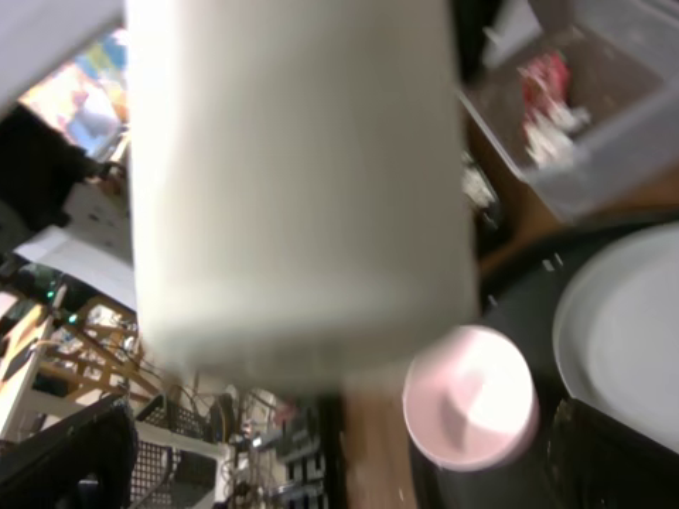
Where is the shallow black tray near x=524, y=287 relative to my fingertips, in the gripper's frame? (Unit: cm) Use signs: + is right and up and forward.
18.0, -15.1, 33.3

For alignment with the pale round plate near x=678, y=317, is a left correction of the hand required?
No

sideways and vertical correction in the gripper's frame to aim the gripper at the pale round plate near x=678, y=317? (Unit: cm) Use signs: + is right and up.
26.1, -12.2

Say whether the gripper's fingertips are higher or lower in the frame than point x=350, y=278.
Lower

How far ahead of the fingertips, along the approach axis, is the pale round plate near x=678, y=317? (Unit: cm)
23.3

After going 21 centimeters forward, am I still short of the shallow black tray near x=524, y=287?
Yes

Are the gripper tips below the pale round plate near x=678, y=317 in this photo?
Yes

